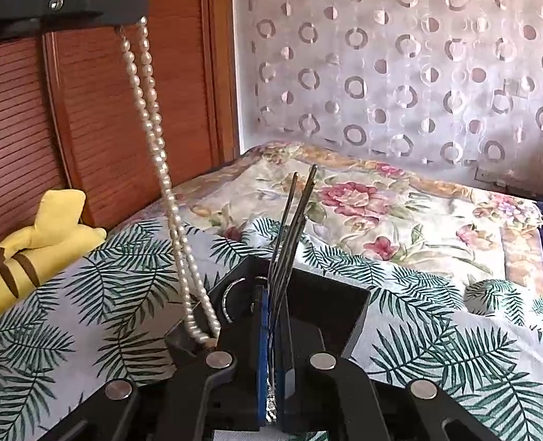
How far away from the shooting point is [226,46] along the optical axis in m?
2.01

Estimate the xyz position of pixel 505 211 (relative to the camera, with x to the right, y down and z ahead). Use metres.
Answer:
(0.913, -0.032, 1.009)

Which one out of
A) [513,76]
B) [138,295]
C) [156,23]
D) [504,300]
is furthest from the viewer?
[513,76]

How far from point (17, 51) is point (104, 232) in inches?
23.56

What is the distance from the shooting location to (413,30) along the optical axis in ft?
5.01

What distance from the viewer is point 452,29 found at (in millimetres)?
1400

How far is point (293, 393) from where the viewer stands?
73 millimetres

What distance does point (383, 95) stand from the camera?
1826mm

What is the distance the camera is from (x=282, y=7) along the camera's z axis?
182.5cm

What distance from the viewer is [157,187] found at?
3.886 feet

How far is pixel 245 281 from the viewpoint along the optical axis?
0.31m

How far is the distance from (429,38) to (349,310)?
6.216 feet

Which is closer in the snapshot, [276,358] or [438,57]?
[276,358]

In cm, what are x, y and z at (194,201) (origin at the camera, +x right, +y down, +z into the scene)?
(-25.1, -6.3, 102.7)

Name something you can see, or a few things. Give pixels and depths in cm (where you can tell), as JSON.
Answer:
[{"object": "yellow plush toy", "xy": [32, 251], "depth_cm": 56.4}, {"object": "wooden wardrobe", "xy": [105, 100], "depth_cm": 87.2}, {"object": "palm-leaf cloth", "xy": [454, 361], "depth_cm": 24.9}, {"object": "box", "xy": [323, 298], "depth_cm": 28.6}, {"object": "floral bed", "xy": [375, 199], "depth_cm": 113.1}, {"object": "necklace", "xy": [162, 178]}]

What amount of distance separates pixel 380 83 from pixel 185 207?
4.898 feet

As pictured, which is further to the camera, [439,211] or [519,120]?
[519,120]

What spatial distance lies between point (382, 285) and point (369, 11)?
171.0 cm
